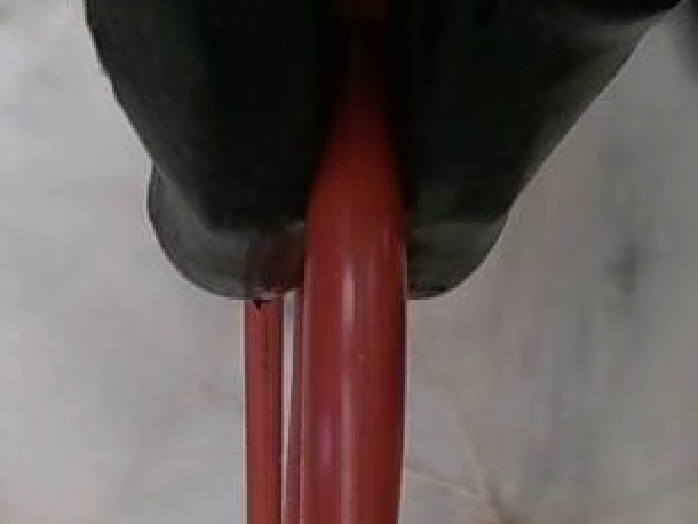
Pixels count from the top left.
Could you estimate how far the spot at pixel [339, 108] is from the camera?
2.6 in.
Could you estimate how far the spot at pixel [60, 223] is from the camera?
24.3 in.
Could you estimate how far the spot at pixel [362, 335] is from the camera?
2.5 in.
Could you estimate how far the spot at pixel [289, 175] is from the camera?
2.6 in.
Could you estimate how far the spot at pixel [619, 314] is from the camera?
25.5 in.
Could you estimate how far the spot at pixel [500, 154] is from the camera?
2.7 in.
